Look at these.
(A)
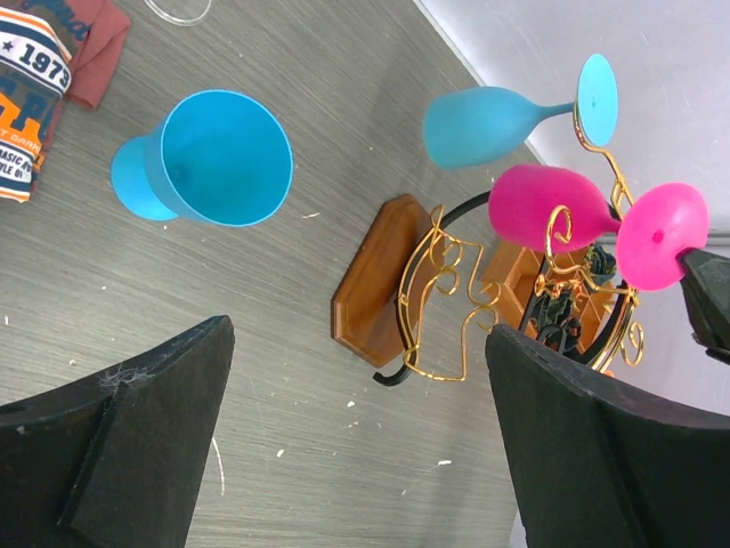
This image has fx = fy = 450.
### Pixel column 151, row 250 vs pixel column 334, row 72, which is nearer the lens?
Pixel column 151, row 250

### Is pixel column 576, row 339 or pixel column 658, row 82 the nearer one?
Pixel column 658, row 82

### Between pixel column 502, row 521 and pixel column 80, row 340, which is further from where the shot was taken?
Pixel column 502, row 521

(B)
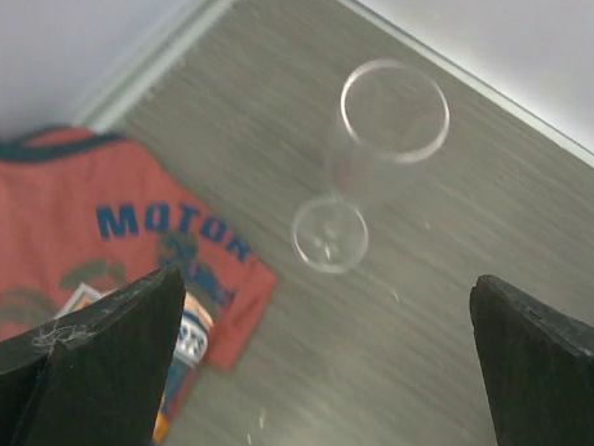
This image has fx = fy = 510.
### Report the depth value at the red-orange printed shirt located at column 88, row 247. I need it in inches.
15.1 in

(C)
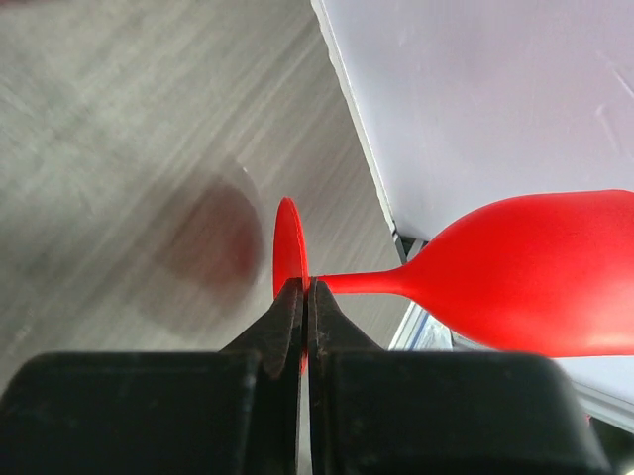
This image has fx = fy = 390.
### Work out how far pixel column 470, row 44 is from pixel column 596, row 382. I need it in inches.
18.7 in

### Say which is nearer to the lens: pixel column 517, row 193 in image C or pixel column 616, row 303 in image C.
Pixel column 616, row 303 in image C

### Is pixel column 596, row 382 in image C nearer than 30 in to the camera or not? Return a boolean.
True

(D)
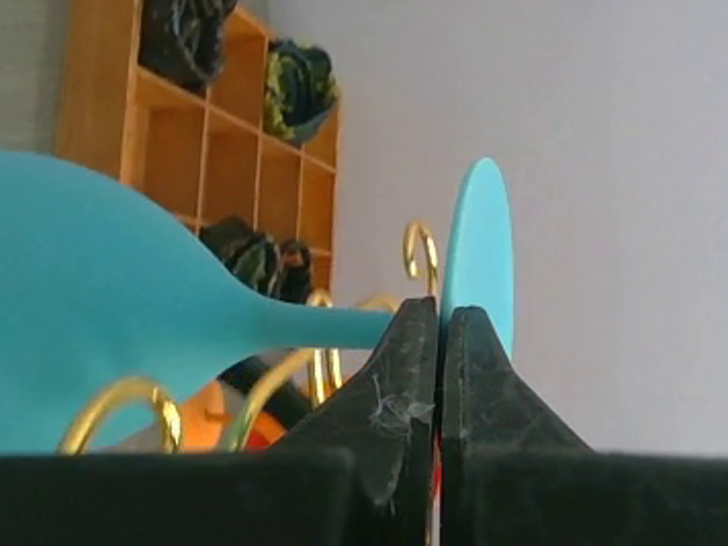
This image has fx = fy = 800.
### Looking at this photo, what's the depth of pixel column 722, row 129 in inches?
27.6 in

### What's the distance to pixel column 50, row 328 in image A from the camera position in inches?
13.9 in

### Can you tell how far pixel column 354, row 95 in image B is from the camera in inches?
19.0 in

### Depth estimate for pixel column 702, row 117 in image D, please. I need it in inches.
27.7 in

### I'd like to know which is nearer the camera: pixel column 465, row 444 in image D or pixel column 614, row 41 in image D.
Pixel column 465, row 444 in image D

